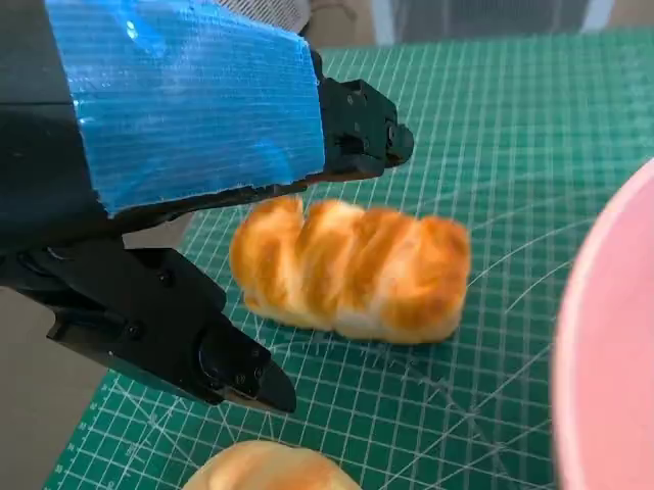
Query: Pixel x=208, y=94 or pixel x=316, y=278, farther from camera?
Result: pixel x=316, y=278
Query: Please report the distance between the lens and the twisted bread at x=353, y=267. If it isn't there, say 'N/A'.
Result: 16.8 cm
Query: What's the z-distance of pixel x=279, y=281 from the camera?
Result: 18.0 cm
